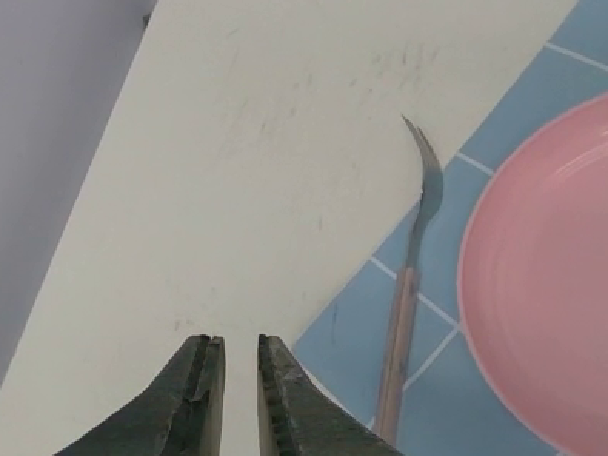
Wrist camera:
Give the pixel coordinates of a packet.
The camera can't see the packet from here.
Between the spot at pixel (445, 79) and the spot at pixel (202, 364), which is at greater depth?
the spot at pixel (445, 79)
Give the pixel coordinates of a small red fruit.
No small red fruit in view, so I can't say.
